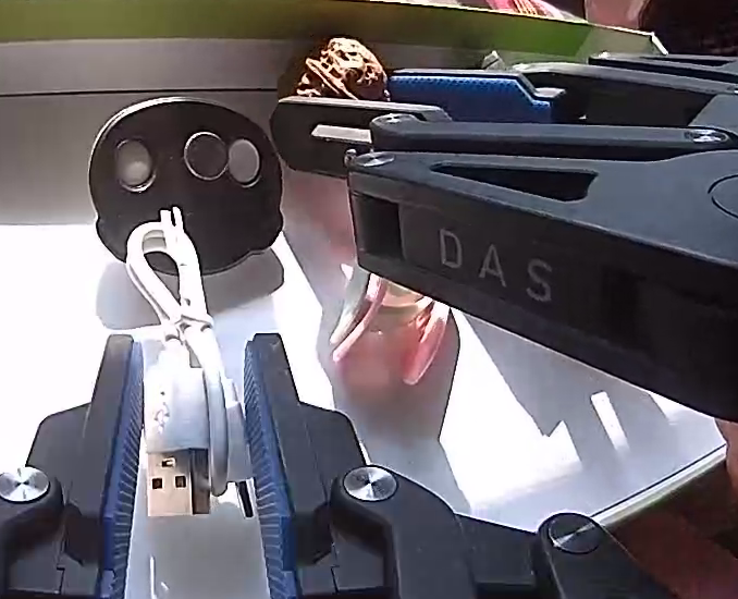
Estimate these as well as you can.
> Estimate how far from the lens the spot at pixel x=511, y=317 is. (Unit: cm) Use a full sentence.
The spot at pixel x=511, y=317 appears at a camera distance of 8.8 centimeters.
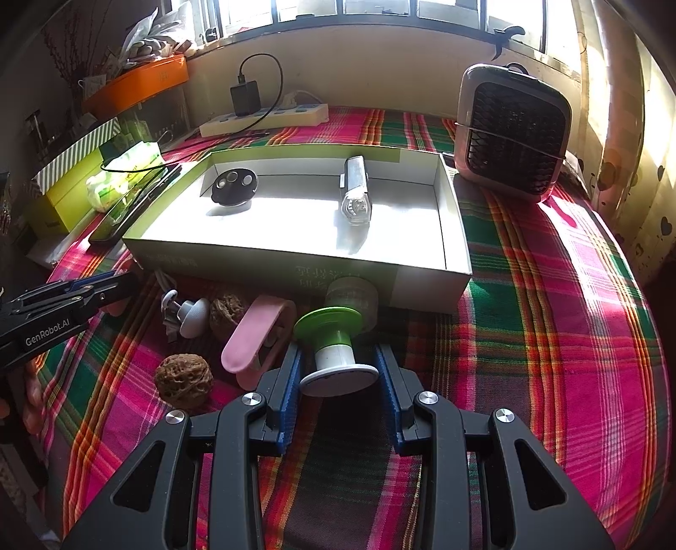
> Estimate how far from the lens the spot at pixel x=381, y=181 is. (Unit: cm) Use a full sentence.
The spot at pixel x=381, y=181 appears at a camera distance of 23.1 centimeters.
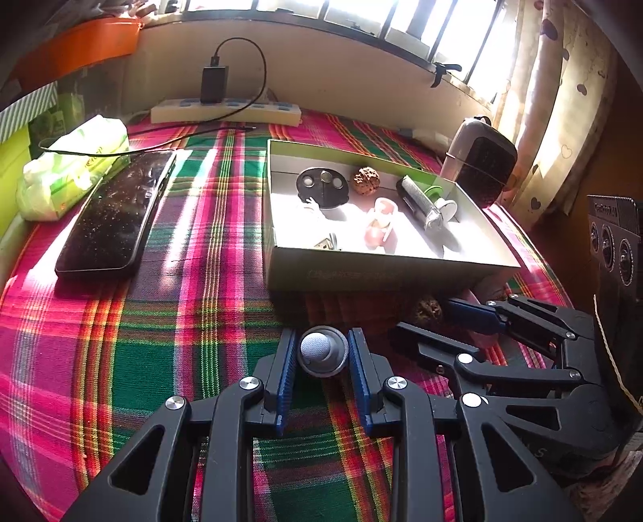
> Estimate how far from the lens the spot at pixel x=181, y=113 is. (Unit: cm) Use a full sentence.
The spot at pixel x=181, y=113 appears at a camera distance of 28.7 centimeters.
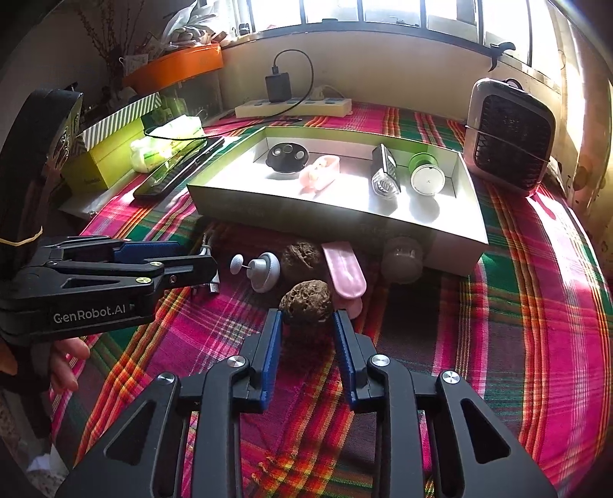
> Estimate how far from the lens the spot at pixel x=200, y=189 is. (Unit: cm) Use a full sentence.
The spot at pixel x=200, y=189 appears at a camera distance of 18.6 centimeters.
